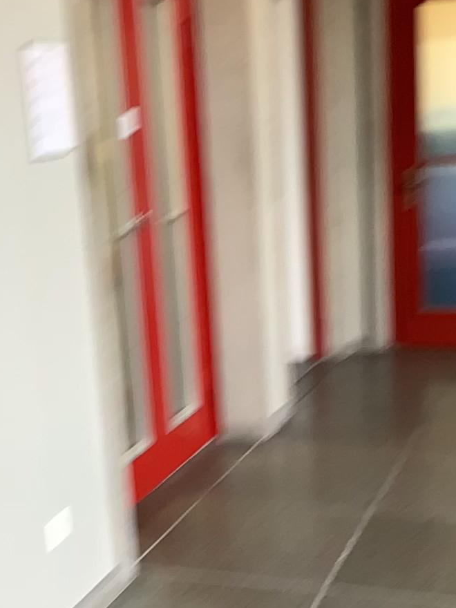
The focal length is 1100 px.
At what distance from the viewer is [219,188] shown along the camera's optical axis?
5018mm

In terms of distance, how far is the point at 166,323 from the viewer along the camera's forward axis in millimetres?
4714

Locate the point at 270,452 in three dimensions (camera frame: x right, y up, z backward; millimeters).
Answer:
(192, -668, -4921)

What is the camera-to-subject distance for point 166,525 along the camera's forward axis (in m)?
4.13

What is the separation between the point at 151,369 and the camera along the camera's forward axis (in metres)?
4.54

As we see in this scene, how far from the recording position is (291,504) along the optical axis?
428 centimetres

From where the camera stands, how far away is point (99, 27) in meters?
4.08

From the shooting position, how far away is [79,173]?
3.42 m

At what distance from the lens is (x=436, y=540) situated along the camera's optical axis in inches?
151

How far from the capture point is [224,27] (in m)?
4.92
